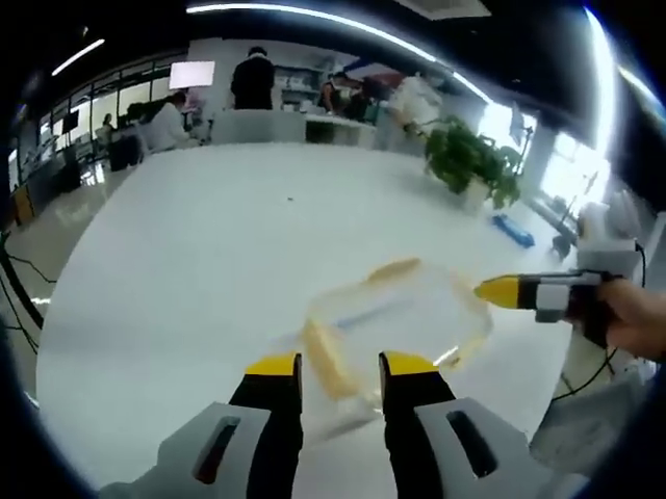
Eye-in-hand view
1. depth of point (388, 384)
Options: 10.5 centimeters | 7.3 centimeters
7.3 centimeters
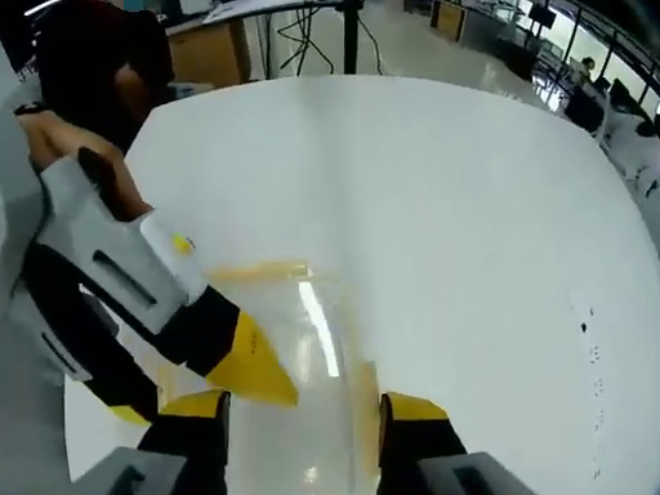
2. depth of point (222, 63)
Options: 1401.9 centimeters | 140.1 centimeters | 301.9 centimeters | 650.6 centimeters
140.1 centimeters
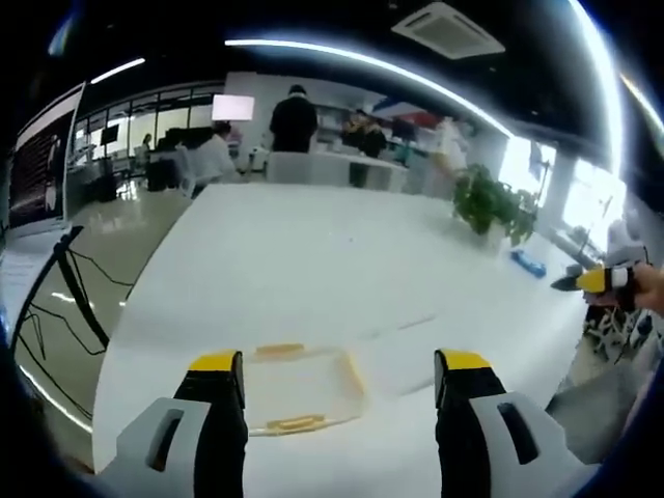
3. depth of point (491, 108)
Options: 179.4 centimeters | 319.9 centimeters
319.9 centimeters
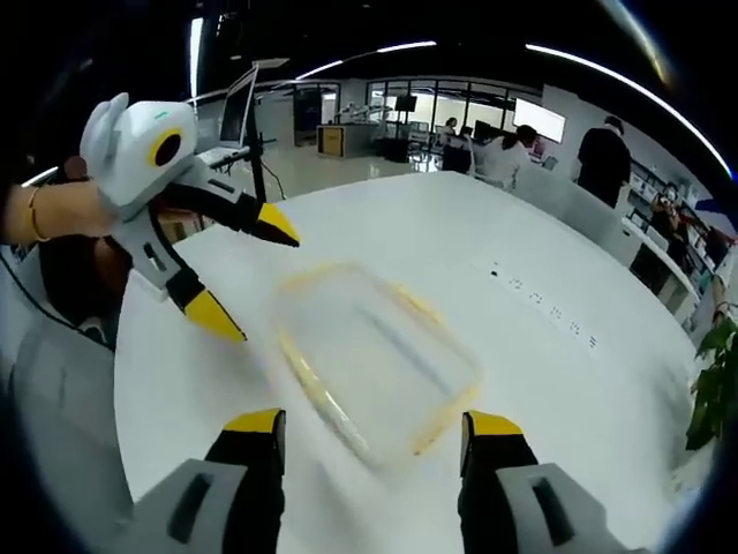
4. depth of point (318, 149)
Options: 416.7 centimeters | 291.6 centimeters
416.7 centimeters
